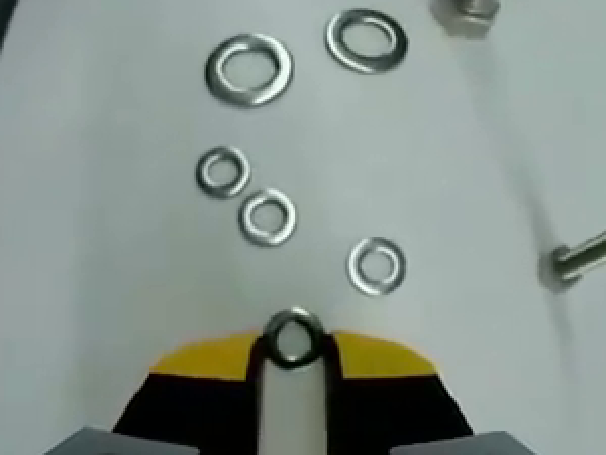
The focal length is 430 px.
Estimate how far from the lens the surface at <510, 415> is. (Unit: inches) 5.0 in.
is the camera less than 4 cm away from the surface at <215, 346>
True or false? False.
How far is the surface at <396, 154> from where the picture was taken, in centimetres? 15.6 cm.
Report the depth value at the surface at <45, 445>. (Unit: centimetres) 11.7 cm.
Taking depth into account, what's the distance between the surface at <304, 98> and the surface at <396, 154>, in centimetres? 4.2 cm.
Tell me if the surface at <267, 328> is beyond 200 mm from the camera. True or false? False.
